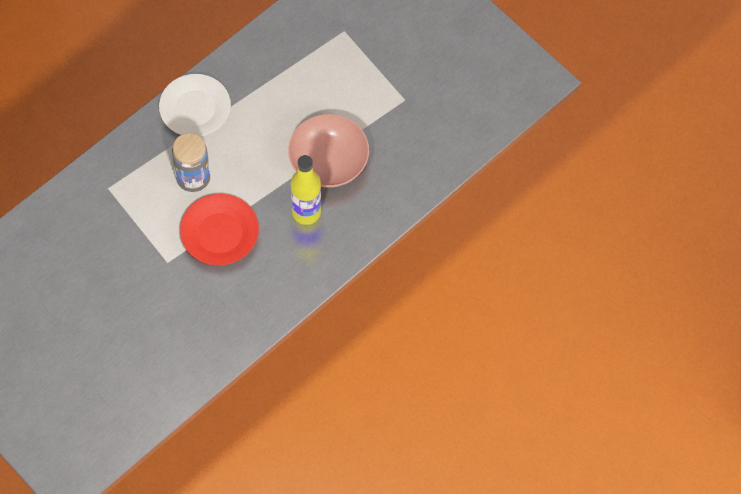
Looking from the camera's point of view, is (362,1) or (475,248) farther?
(475,248)

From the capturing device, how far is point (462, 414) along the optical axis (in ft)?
15.320

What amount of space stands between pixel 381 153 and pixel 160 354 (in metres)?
0.635

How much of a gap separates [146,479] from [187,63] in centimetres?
108.7

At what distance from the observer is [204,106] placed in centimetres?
424.6

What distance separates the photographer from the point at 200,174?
4.101m

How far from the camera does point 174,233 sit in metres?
4.130

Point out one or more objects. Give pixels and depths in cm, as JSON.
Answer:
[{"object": "bottle", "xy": [306, 192], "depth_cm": 401.0}, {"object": "plate", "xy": [194, 105], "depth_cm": 424.7}]

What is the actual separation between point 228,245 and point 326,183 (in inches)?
9.49

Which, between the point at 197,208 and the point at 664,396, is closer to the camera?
the point at 197,208

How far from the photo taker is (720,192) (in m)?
4.914

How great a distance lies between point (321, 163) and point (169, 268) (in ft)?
1.280

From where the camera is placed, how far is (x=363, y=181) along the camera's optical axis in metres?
4.186

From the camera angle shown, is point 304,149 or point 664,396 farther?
point 664,396

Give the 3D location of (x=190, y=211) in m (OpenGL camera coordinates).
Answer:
(-0.371, 0.074, -4.129)

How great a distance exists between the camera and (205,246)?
13.500 ft

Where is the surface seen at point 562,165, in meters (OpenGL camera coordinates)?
(0.472, 0.200, -4.937)

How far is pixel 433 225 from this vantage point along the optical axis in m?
4.866
